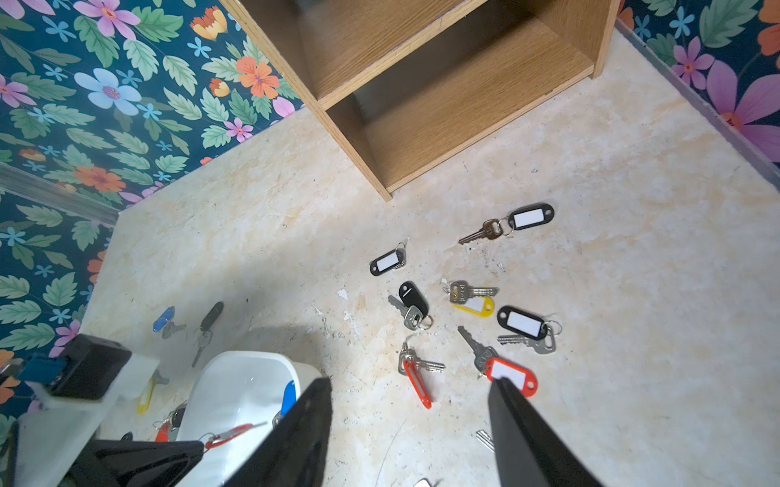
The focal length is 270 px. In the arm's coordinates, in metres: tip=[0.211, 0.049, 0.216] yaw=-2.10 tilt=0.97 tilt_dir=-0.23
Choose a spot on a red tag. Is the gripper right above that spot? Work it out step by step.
Red tag: pixel (499, 369)
Where the gripper would land: (485, 383)
Gap right in the image ≈ 0.015 m
Gap up in the image ≈ 0.012 m
Image right, in the arm's axes = (cos(yaw), sin(yaw)) = (cos(-2.10), sin(-2.10)) = (-0.505, -0.863)
Image up, in the arm's axes = (-sin(yaw), cos(yaw)) = (0.863, -0.505)
Move = gap right × image right + gap up × image up = 0.015 × (-0.505, -0.863) + 0.012 × (0.863, -0.505) = (0.003, -0.019) m
New position = tip + move = (0.211, 0.049) + (0.003, -0.019) = (0.214, 0.030) m
Distance to move = √(0.003² + (-0.019)²) = 0.019 m
Lined up (within 0.02 m)? 0.019 < 0.02, so yes
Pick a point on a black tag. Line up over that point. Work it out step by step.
Black tag: pixel (521, 322)
Where the gripper would land: (485, 383)
Gap right in the image ≈ 0.041 m
Gap up in the image ≈ 0.053 m
Image right, in the arm's axes = (cos(yaw), sin(yaw)) = (cos(-2.10), sin(-2.10)) = (-0.505, -0.863)
Image up, in the arm's axes = (-sin(yaw), cos(yaw)) = (0.863, -0.505)
Move = gap right × image right + gap up × image up = 0.041 × (-0.505, -0.863) + 0.053 × (0.863, -0.505) = (0.025, -0.062) m
New position = tip + move = (0.211, 0.049) + (0.025, -0.062) = (0.236, -0.013) m
Distance to move = √(0.025² + (-0.062)²) = 0.067 m
Lined up to begin with (within 0.02 m)? 0.067 ≥ 0.02, so no
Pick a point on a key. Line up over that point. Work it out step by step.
Key: pixel (491, 230)
Where the gripper would land: (485, 383)
Gap right in the image ≈ 0.025 m
Gap up in the image ≈ 0.153 m
Image right, in the arm's axes = (cos(yaw), sin(yaw)) = (cos(-2.10), sin(-2.10)) = (-0.505, -0.863)
Image up, in the arm's axes = (-sin(yaw), cos(yaw)) = (0.863, -0.505)
Move = gap right × image right + gap up × image up = 0.025 × (-0.505, -0.863) + 0.153 × (0.863, -0.505) = (0.119, -0.099) m
New position = tip + move = (0.211, 0.049) + (0.119, -0.099) = (0.330, -0.050) m
Distance to move = √(0.119² + (-0.099)²) = 0.155 m
Lined up to begin with (within 0.02 m)? 0.155 ≥ 0.02, so no
